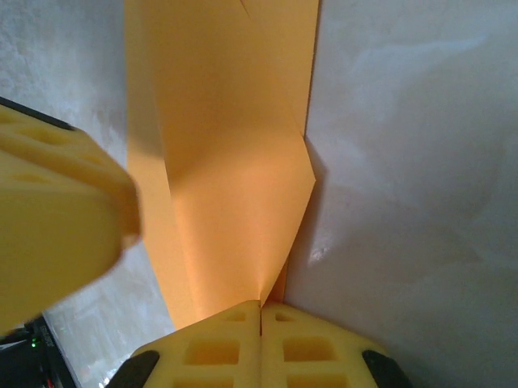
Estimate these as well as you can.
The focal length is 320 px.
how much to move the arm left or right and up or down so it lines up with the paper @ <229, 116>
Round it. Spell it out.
left one centimetre, up five centimetres
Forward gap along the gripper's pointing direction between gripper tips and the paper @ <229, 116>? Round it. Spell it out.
two centimetres
